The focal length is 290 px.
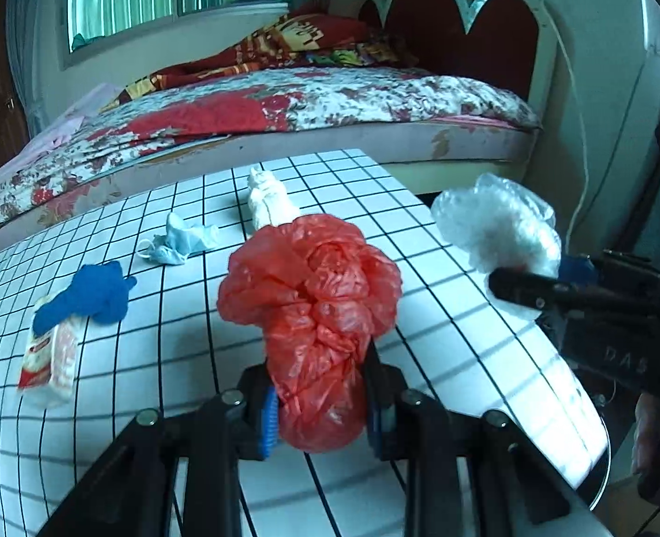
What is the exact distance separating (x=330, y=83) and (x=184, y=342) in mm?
580

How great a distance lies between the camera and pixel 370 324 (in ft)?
0.35

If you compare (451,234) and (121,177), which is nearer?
(451,234)

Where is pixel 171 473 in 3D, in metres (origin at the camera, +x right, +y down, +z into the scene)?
(-0.040, 0.052, 0.051)

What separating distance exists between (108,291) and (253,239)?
0.555 feet

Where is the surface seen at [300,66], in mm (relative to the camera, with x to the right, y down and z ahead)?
(-120, -864, 1003)

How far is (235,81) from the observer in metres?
0.69

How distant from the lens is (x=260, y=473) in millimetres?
133

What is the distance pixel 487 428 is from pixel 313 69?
46.09 inches

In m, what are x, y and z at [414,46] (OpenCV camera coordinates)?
(0.412, -1.062, 1.023)

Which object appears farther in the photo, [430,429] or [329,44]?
[329,44]

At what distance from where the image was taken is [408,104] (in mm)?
509

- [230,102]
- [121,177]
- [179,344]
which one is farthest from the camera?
[230,102]

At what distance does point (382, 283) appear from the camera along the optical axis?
0.12 meters

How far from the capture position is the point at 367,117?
1.596 ft

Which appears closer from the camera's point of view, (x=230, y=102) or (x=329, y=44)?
(x=230, y=102)

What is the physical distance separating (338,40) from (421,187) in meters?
0.85

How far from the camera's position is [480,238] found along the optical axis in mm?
147

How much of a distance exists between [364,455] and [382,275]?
108mm

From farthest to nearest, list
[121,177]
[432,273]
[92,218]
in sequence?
[121,177], [92,218], [432,273]

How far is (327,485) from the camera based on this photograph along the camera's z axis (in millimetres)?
129

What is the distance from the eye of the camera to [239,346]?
0.644 ft

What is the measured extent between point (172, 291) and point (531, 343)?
0.32m
